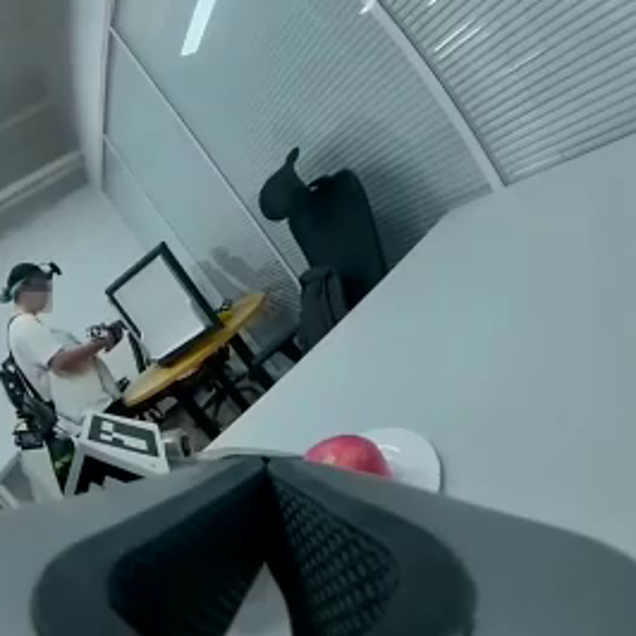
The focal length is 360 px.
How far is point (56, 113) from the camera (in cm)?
323.6
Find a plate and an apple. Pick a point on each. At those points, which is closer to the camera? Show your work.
Plate: pixel (410, 453), depth ≈ 29.5 cm
Apple: pixel (352, 453), depth ≈ 26.3 cm
Depths: 26.3 < 29.5
Answer: apple
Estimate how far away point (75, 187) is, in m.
3.62
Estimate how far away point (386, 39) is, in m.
0.79
